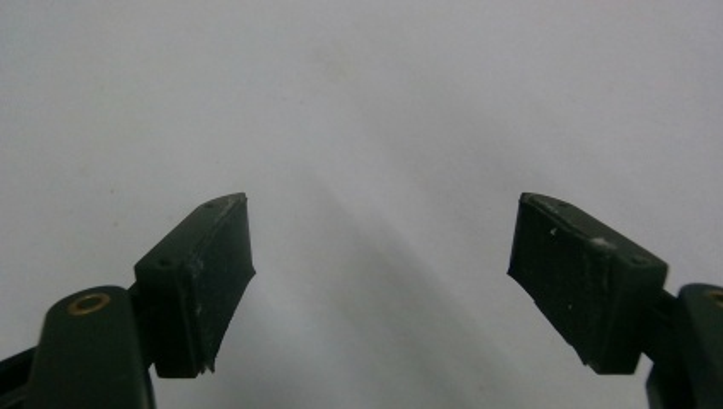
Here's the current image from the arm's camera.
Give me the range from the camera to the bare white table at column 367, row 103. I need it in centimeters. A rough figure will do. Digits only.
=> 17
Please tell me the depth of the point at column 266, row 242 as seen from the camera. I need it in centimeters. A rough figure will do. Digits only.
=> 14
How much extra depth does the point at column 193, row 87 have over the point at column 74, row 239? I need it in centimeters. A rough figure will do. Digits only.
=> 3
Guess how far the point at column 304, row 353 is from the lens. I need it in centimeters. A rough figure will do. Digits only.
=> 13
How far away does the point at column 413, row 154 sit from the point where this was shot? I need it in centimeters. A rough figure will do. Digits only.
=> 16
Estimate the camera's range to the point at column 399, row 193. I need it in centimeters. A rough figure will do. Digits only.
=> 15
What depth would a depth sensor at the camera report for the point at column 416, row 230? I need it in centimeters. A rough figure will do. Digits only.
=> 15
